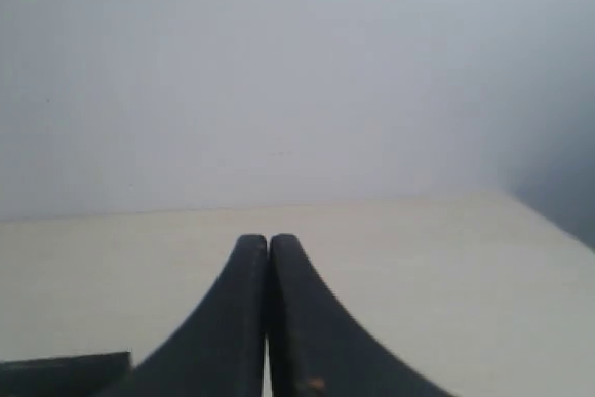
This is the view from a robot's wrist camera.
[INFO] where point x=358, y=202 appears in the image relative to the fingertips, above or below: above
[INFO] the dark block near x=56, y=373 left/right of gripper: left
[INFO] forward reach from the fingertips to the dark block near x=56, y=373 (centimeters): 16.8
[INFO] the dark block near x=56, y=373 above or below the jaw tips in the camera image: below
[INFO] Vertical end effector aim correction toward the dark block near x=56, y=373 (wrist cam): down
